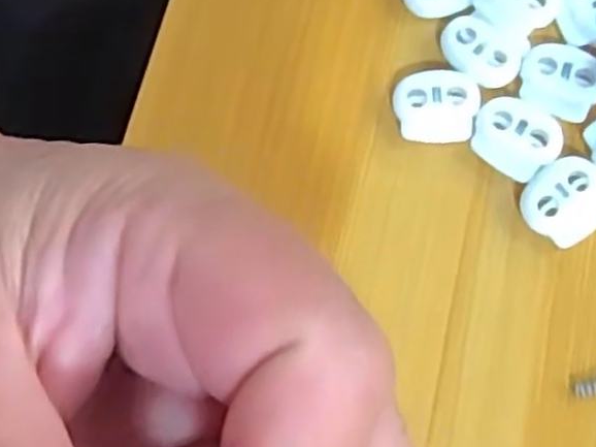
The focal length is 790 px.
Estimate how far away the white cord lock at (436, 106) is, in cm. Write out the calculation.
Edge pixels: (391, 102), (480, 102)
Actual size ≈ 2.3 cm
Size in pixels = 480 − 391 = 89 px
Distance = focal length × actual size / size in pixels = 790 × 2.3 / 89 = 20.4 cm
